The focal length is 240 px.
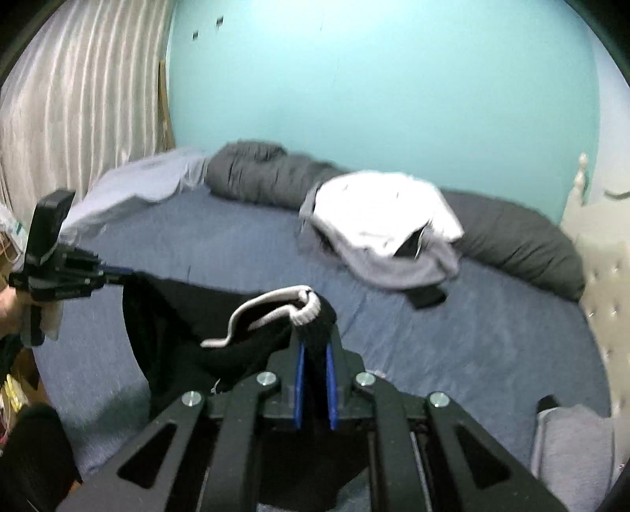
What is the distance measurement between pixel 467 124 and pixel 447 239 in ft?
1.978

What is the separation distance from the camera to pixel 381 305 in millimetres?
578

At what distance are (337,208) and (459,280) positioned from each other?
0.453m

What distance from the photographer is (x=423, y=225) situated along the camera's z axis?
0.684 meters

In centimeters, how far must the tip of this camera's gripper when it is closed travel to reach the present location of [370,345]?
38.4

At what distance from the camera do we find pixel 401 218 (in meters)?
0.718

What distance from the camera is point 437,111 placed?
804mm

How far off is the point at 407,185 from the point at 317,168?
39.0 centimetres

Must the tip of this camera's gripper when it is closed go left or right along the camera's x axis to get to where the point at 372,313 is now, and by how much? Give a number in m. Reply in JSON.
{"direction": "right", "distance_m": 0.135}

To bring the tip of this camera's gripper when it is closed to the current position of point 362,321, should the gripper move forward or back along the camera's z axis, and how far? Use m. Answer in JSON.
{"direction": "forward", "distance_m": 0.402}

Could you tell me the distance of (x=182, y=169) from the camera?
46.88 inches

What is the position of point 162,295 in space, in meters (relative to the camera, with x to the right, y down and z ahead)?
(-0.146, 0.023, 0.199)

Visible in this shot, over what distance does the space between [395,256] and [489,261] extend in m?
0.378

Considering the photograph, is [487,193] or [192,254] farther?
[487,193]

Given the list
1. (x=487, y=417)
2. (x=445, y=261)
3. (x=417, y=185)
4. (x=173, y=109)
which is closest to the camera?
(x=487, y=417)

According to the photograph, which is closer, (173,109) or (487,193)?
(487,193)

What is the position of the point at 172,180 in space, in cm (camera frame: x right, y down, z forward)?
(-79.3, -50.5, 112.1)

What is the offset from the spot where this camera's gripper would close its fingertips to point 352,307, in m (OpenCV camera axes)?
(0.091, 0.050, 0.439)

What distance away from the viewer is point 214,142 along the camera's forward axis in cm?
144.2

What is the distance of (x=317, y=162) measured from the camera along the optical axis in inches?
40.26

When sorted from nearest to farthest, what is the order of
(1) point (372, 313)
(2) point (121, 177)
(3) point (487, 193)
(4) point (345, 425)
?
(4) point (345, 425) → (1) point (372, 313) → (3) point (487, 193) → (2) point (121, 177)

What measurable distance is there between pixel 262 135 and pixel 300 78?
41.9cm

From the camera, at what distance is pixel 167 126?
152.1cm

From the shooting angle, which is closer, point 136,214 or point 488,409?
point 488,409

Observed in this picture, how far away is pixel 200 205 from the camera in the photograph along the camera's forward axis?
1.013 metres

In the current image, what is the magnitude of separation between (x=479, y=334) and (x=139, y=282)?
2.219ft

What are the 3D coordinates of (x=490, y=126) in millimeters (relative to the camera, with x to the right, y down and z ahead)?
(780, -639, 710)
